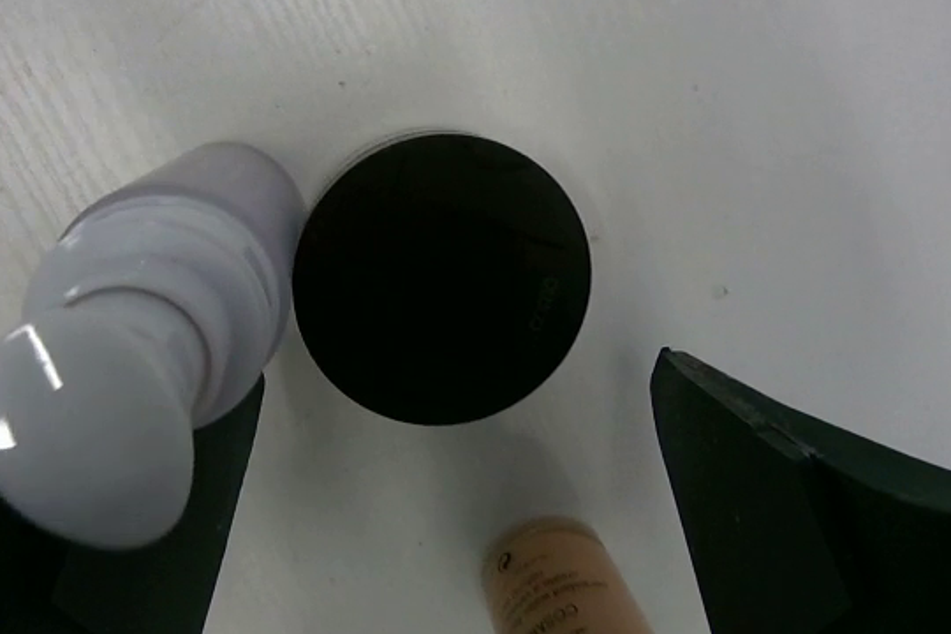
Operator: Range to the small tan bottle? Use cm. Return JSON.
Robot: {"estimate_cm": 15}
Operator: From the jaws, how far left or right is the small tan bottle? Use cm. Return JSON. Use signs: + is left.
Robot: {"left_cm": -3}
